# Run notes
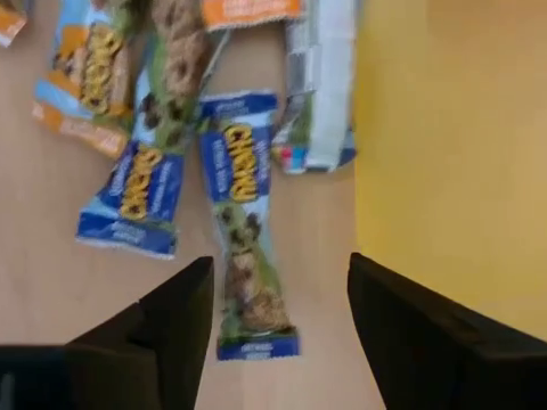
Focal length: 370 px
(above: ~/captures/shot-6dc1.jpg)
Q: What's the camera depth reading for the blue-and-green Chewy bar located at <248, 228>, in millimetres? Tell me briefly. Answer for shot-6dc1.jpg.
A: 166mm.
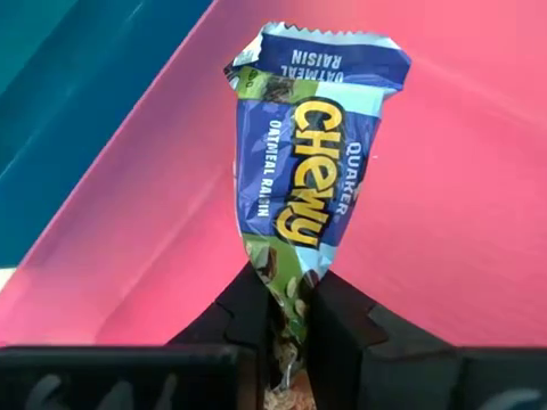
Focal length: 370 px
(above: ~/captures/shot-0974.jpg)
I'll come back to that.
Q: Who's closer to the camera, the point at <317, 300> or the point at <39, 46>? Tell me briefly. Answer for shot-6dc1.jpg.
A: The point at <39, 46>, by the look of it.
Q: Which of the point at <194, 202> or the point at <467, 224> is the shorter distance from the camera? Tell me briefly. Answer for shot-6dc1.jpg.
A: The point at <194, 202> is nearer.
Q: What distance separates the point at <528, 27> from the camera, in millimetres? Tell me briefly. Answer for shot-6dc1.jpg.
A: I'd say 193mm.
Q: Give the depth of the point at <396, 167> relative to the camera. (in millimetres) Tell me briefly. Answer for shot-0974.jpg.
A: It's 169mm away.
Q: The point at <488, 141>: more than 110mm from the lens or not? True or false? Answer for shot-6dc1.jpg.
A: True.
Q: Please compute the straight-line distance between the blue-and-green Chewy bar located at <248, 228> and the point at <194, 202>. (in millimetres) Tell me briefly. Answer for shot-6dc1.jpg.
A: Around 33mm.
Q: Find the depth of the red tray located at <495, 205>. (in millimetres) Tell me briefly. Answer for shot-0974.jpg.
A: The depth is 152mm.
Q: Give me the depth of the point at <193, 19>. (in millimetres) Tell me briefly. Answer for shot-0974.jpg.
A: 174mm.
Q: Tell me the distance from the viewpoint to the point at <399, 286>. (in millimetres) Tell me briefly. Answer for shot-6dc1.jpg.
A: The depth is 85mm.
